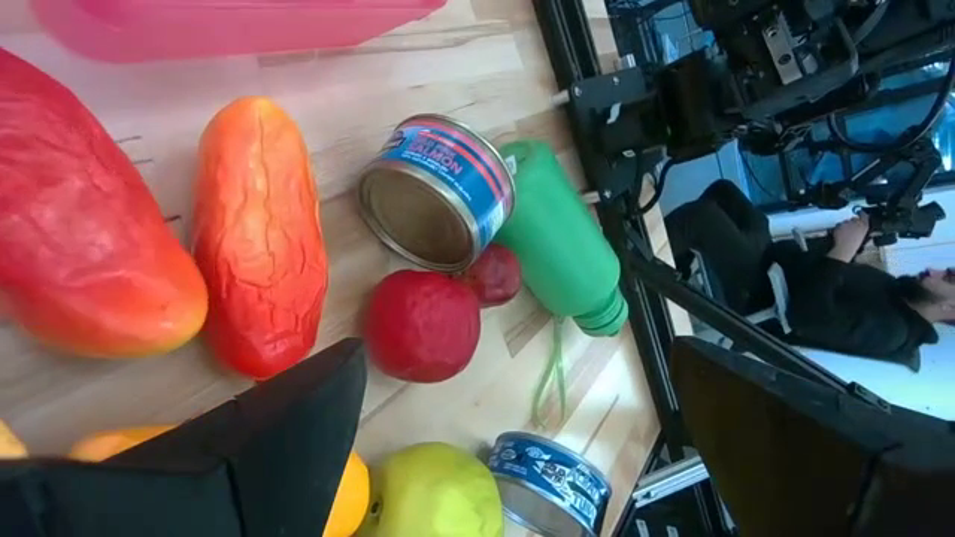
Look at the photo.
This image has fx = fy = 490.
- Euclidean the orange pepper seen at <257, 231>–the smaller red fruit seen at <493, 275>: 16.4 centimeters
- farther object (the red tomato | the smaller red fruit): the smaller red fruit
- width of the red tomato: 6.4 centimeters
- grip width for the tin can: 7.6 centimeters
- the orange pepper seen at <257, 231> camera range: 19.1 centimeters
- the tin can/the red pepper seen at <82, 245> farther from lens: the tin can
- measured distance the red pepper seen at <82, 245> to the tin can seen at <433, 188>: 14.5 centimeters
